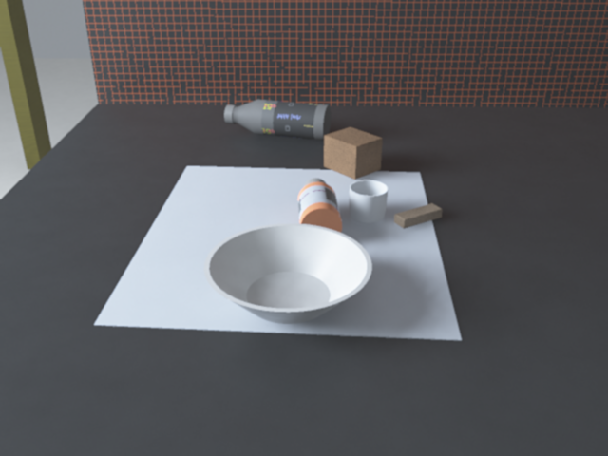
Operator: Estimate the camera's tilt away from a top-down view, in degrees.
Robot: 62
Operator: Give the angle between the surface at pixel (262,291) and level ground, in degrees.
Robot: 0
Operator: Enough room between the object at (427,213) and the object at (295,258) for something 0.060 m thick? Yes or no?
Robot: Yes.
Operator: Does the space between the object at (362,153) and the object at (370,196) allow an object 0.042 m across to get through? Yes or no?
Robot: Yes.
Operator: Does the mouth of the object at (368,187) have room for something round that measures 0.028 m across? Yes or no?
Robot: Yes.
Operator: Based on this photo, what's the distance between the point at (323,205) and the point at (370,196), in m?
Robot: 0.074
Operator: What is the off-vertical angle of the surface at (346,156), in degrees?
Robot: 0
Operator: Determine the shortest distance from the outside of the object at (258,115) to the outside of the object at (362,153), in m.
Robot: 0.065
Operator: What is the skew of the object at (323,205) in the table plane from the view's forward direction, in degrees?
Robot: 3
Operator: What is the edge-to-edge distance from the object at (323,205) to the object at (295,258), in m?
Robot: 0.025
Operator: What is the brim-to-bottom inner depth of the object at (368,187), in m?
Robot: 0.031
